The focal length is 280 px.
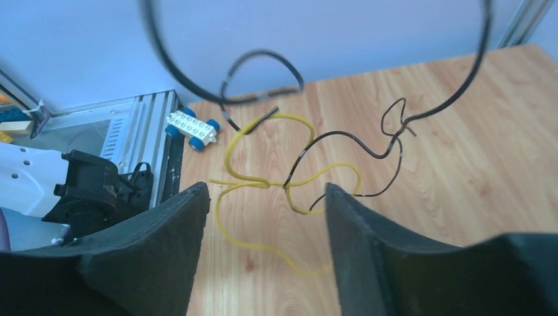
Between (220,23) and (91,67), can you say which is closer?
(220,23)

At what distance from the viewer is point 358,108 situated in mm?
520

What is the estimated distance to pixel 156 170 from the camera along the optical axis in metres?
0.503

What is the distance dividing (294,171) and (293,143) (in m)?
0.059

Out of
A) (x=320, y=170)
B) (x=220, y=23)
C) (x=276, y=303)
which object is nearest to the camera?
(x=276, y=303)

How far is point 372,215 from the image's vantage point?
0.097 meters

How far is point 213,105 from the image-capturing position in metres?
0.580

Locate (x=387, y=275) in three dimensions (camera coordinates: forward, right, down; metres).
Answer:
(0.065, 0.026, 0.028)

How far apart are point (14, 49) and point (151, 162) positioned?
0.320 m

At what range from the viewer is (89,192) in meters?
0.326

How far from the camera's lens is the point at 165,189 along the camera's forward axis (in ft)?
1.591

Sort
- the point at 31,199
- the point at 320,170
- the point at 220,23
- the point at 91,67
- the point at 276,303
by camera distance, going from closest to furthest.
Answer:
the point at 31,199 → the point at 276,303 → the point at 320,170 → the point at 220,23 → the point at 91,67

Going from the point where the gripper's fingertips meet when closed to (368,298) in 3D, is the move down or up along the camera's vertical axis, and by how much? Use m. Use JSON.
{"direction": "down", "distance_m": 0.022}

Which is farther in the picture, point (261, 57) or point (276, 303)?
point (261, 57)

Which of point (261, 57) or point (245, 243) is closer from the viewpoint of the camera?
point (245, 243)

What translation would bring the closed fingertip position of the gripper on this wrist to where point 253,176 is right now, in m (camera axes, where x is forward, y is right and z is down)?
(0.320, -0.032, 0.016)

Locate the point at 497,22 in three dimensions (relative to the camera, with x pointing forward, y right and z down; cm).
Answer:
(55.9, 44.2, -26.8)

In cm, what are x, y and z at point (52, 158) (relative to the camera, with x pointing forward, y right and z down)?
(31.7, -25.3, 0.2)

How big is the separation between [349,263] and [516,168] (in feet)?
1.499

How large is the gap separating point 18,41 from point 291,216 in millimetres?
565

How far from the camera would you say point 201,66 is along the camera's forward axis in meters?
0.579

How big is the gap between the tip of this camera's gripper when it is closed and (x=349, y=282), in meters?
0.065

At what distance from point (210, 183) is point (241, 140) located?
9.7 cm

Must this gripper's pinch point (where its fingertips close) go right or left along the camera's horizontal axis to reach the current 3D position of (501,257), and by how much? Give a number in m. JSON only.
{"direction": "right", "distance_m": 0.035}

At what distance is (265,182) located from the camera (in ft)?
1.497

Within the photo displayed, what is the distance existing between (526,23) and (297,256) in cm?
62.5

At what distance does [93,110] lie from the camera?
2.025ft
